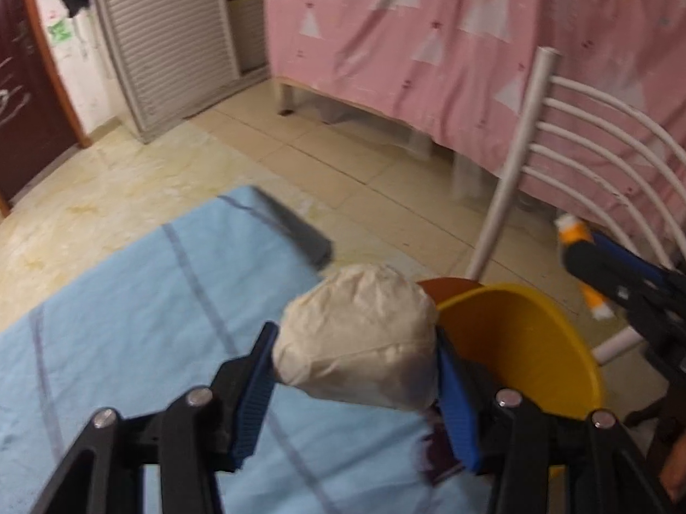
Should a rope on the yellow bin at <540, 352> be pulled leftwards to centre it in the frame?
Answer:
Yes
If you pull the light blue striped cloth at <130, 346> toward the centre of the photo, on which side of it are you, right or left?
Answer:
Right
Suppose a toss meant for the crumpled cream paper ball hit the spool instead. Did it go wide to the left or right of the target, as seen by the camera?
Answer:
Right
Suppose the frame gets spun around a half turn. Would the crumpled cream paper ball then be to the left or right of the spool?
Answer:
Right
